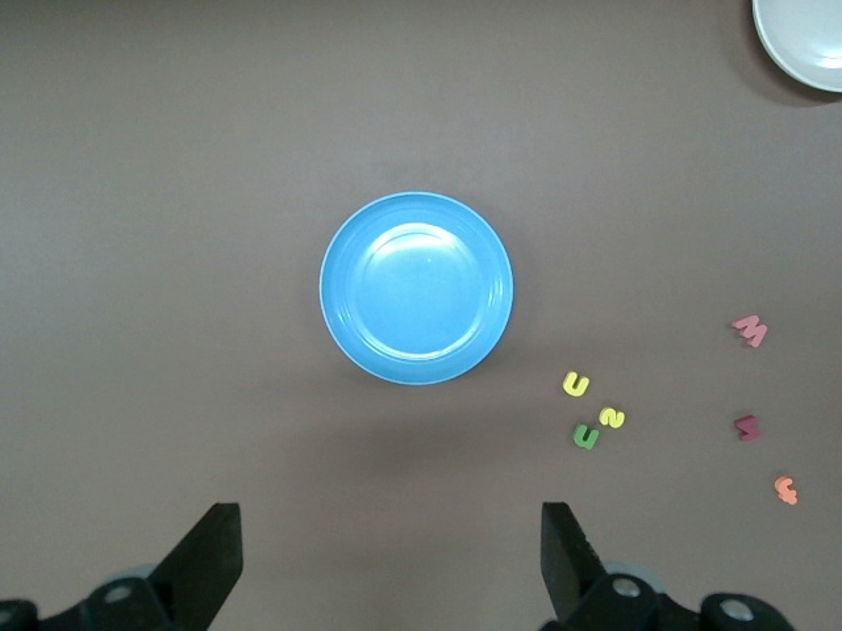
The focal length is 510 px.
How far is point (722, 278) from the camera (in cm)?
54.2
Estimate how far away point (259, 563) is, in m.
0.587
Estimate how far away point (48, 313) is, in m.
0.552
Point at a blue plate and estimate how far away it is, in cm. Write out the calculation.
Position in the image: (416, 285)
Edge pixels: (320, 288), (512, 288)
Span in the image = 512 - 320 = 192 px
Physical span ≈ 19.7 cm
Distance from the camera = focal length · physical span / span in the image = 510 · 19.7 / 192 = 52.3 cm
